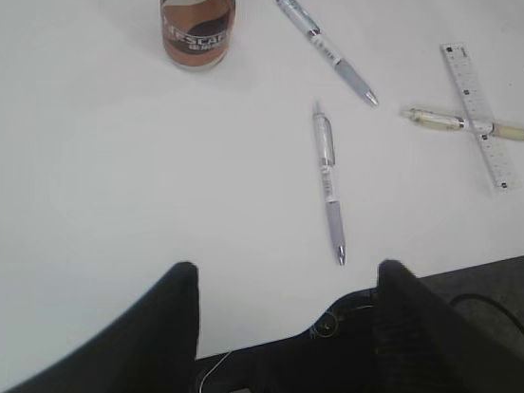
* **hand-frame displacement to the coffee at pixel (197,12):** Left by 6 centimeters / up by 6 centimeters / forward by 25 centimeters
